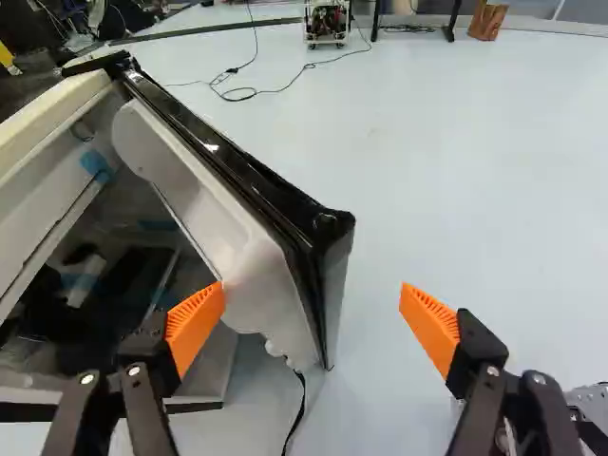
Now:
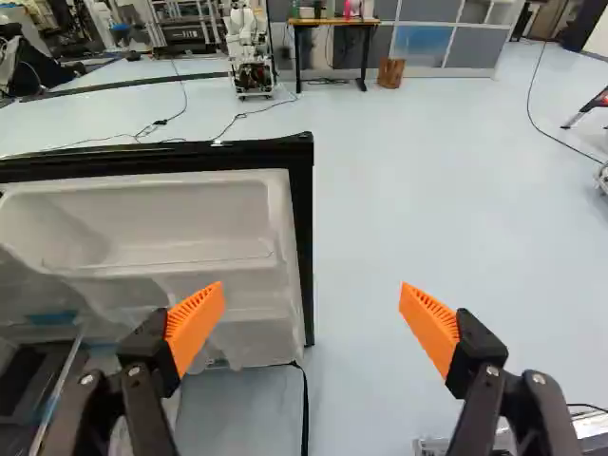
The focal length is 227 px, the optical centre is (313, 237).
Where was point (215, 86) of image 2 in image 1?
[285, 32]
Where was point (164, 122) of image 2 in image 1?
[236, 70]
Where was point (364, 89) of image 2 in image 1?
[451, 40]
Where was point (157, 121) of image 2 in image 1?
[229, 69]
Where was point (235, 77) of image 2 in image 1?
[307, 22]
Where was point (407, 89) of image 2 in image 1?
[504, 43]
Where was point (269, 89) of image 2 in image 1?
[342, 36]
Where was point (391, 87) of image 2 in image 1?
[485, 40]
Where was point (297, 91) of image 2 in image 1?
[373, 39]
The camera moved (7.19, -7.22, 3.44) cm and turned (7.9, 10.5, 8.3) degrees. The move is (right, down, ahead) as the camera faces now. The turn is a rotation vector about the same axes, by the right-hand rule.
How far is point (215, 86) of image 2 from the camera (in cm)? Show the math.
Same point in image 1: (285, 32)
Lens distortion: small
Without the rotation = (285, 32) rotated by (-7.9, -10.5, -8.3) degrees = (221, 83)
Disparity in x = 221 - 215 = 6 px, too small to triangulate
Depth by eye ~ 325.1 cm
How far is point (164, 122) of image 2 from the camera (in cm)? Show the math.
Same point in image 1: (236, 70)
Lens distortion: small
Without the rotation = (236, 70) rotated by (-7.9, -10.5, -8.3) degrees = (173, 117)
Disparity in x = 173 - 164 = 9 px, too small to triangulate
Depth by eye ~ 240.3 cm
